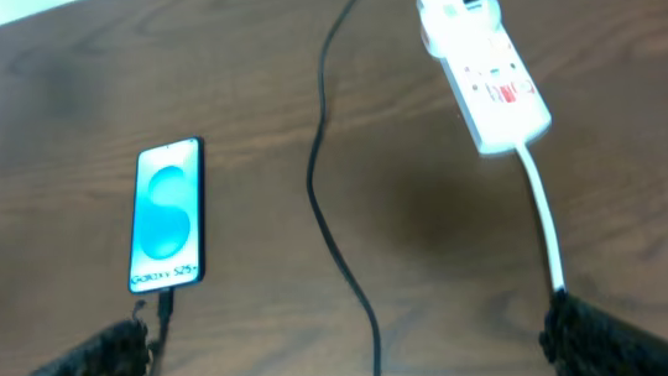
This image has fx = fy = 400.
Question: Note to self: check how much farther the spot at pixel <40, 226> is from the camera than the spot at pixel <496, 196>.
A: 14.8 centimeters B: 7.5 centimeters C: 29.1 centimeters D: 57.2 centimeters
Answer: B

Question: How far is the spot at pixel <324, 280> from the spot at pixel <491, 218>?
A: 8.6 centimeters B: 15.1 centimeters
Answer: B

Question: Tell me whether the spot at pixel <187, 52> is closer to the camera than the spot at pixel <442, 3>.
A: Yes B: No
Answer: B

